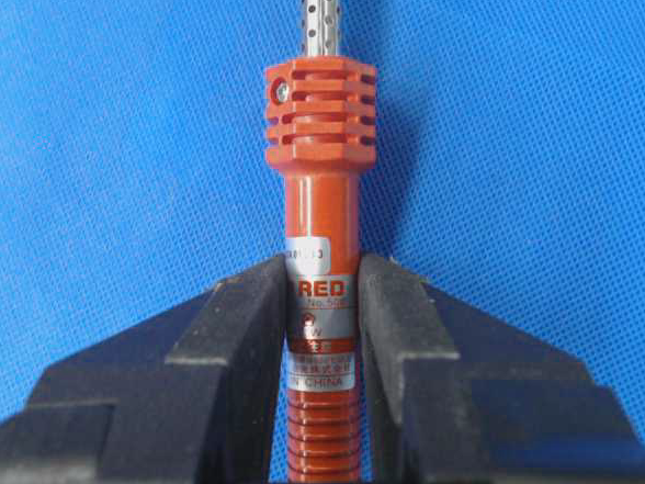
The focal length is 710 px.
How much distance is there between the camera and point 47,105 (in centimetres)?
17.3

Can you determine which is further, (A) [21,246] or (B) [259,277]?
(A) [21,246]

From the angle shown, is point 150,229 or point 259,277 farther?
point 150,229

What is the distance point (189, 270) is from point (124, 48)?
0.181ft

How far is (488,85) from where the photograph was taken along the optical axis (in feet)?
0.523

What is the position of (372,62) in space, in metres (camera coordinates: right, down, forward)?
(0.011, -0.041, 0.163)

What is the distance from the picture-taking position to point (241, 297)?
12.1 cm

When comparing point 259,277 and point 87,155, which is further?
point 87,155

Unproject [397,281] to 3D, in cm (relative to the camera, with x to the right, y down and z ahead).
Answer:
(1.4, 0.7, 12.9)

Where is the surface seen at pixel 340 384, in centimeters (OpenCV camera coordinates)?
(0.4, 3.1, 15.3)

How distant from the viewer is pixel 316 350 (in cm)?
15.3

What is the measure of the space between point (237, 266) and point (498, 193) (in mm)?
64

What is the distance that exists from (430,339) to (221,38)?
0.332 ft

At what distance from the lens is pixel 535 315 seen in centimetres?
15.8

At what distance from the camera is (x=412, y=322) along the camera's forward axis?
10.5cm

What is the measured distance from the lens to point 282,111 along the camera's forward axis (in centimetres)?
15.4

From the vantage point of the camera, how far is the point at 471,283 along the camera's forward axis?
15.7cm

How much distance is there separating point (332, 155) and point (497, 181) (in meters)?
0.037

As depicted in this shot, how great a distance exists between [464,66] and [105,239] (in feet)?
0.302

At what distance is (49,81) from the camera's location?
17.3 centimetres

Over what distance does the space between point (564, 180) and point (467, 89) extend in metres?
0.029
